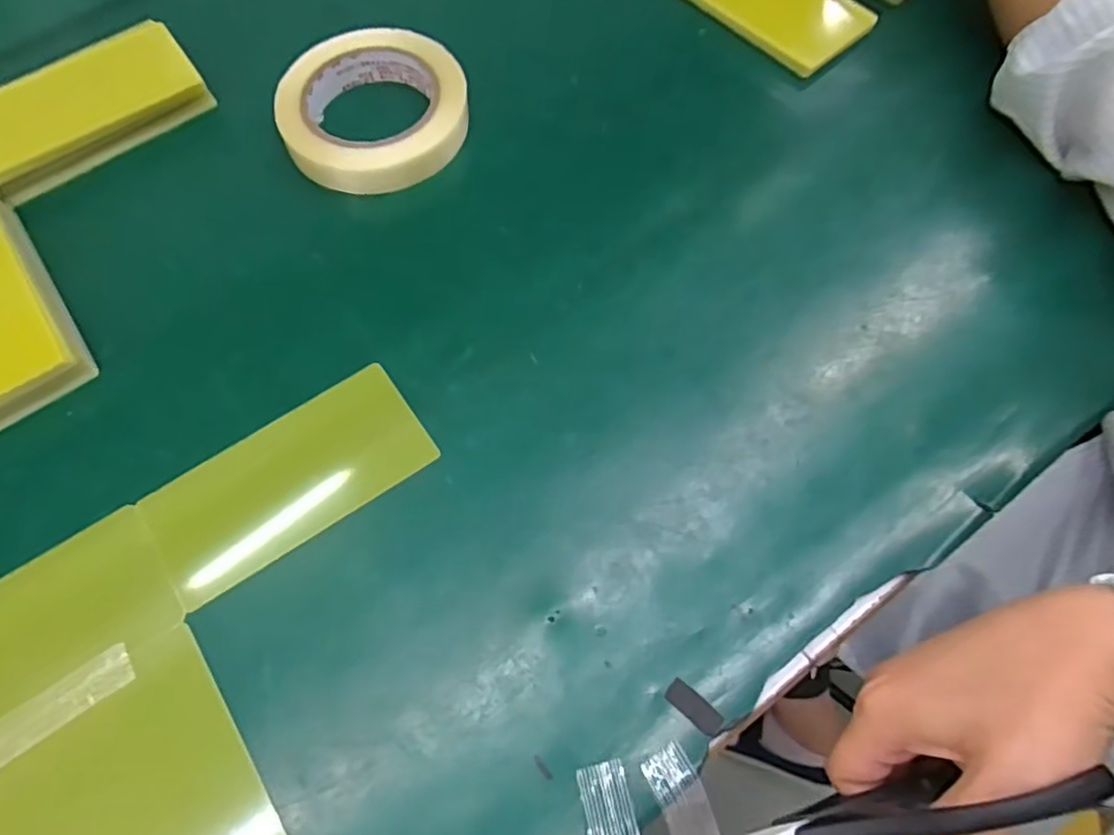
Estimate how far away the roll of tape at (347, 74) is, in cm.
39.8
